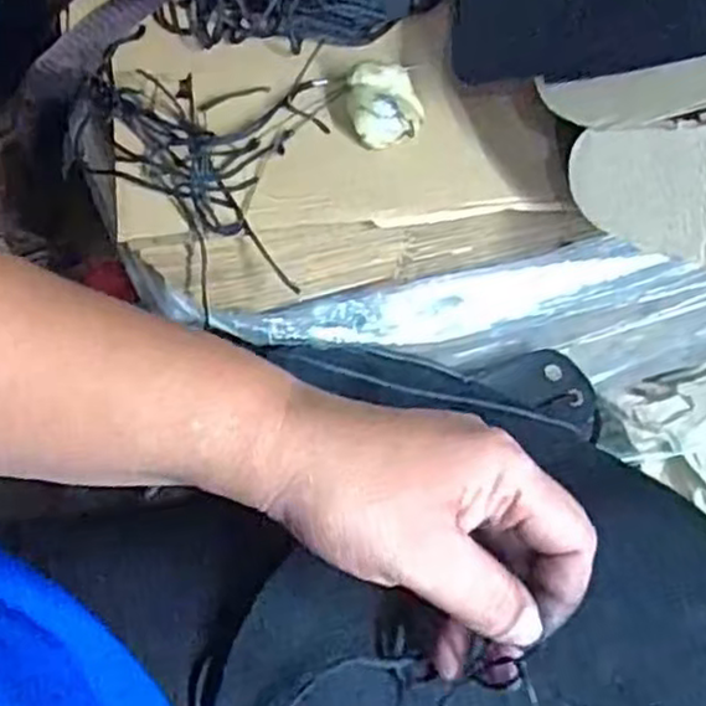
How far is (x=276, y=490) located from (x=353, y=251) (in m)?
0.16

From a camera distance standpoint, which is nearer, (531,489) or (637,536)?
(531,489)

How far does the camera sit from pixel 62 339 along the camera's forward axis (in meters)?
0.28

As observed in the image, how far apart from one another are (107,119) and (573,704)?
1.093 feet

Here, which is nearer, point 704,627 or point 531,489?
point 531,489

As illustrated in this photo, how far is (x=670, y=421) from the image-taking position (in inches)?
26.06

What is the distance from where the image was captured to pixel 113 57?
0.40 m

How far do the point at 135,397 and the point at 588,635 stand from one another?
0.23m

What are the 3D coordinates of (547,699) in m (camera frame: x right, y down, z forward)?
(0.078, 0.137, 0.357)

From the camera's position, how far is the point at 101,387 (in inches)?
10.72

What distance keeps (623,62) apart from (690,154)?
0.159ft

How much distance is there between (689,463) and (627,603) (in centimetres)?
31.9

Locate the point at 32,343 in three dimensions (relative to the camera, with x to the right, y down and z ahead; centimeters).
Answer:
(-10.5, -0.4, 27.2)

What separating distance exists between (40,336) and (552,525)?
0.592ft

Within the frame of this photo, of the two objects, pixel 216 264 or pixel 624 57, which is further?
pixel 216 264

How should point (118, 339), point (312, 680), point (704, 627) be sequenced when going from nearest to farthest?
point (118, 339) → point (312, 680) → point (704, 627)

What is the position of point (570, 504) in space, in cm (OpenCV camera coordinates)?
(7.3, 5.0, 29.2)

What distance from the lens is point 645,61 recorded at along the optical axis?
13.55 inches

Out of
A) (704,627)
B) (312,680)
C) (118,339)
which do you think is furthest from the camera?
(704,627)

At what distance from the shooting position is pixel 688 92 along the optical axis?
33.5 centimetres

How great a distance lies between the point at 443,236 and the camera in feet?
1.34

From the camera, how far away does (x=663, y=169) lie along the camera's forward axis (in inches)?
13.56

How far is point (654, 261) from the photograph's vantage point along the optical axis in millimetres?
422
